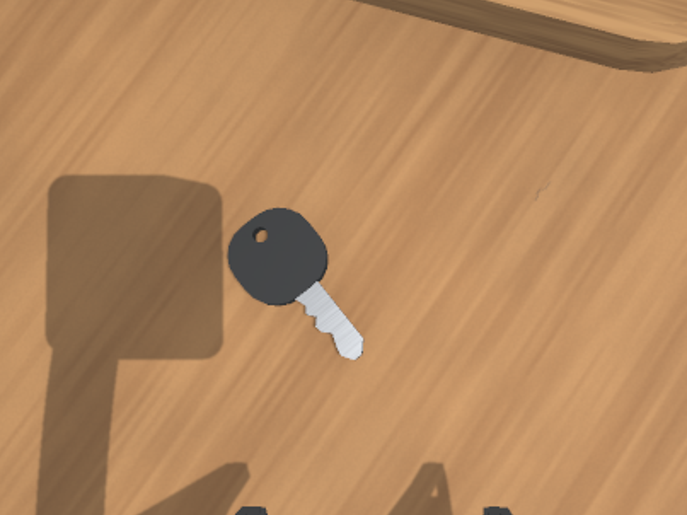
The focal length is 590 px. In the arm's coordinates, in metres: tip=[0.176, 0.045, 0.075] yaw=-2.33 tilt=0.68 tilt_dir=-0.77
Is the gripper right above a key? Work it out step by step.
Key: pixel (290, 271)
Where the gripper would land if it went straight down: (384, 485)
Error right in the image ≈ -0.025 m
Error up in the image ≈ 0.055 m
Image right, in the arm's axes = (cos(yaw), sin(yaw)) = (cos(-2.33), sin(-2.33)) = (-0.688, -0.725)
Image up, in the arm's axes = (-sin(yaw), cos(yaw)) = (0.725, -0.688)
Move = error right * image right + error up * image up = -0.025 * (-0.688, -0.725) + 0.055 * (0.725, -0.688) = (0.057, -0.020) m
New position = tip + move = (0.176, 0.045) + (0.057, -0.020) = (0.233, 0.025) m
Distance to move = sqrt(0.057^2 + (-0.020)^2) = 0.060 m
Lined up (within 0.02 m)? 0.060 >= 0.02, so no
